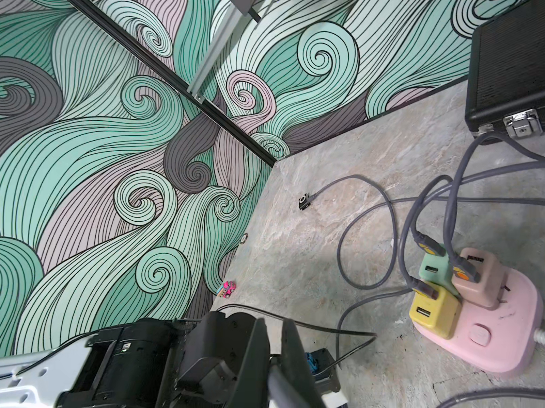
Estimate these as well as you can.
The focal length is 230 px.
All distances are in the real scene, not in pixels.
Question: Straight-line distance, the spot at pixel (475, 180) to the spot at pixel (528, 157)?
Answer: 5.7 cm

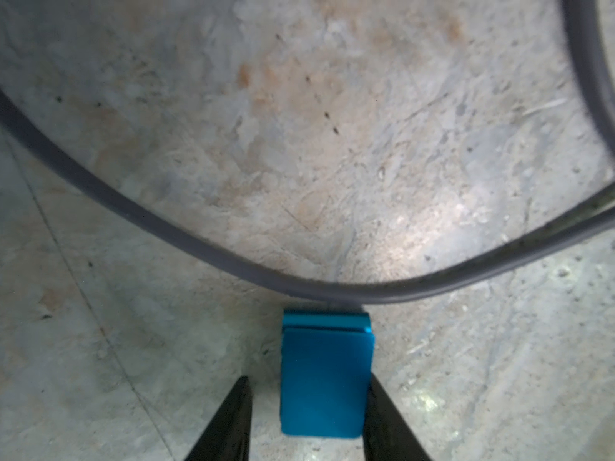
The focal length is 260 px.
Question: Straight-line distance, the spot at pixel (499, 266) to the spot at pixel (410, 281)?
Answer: 2.8 cm

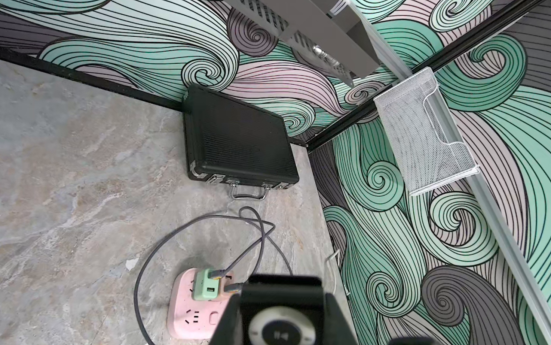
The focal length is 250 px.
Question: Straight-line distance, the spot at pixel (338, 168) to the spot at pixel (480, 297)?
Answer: 48.7 cm

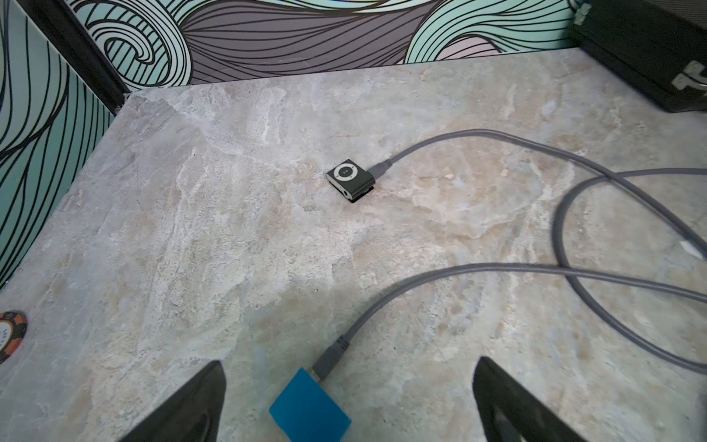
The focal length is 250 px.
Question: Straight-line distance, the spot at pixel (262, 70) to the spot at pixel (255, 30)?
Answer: 4.7 cm

